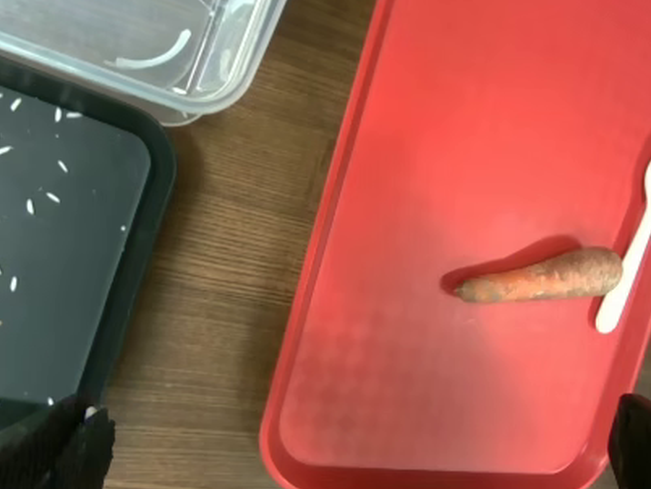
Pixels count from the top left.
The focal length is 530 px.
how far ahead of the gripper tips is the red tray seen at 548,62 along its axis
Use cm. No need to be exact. 30cm
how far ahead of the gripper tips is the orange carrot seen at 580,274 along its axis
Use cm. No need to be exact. 24cm
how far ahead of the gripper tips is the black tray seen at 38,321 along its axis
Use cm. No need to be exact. 14cm
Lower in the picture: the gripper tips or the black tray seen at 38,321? The gripper tips
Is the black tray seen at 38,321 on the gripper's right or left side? Left
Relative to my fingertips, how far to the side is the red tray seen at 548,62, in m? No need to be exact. 0.13m to the right
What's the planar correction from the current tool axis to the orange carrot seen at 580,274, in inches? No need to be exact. 6in to the right, 4in down
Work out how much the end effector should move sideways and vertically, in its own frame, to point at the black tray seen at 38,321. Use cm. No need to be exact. 16cm to the left, 8cm down
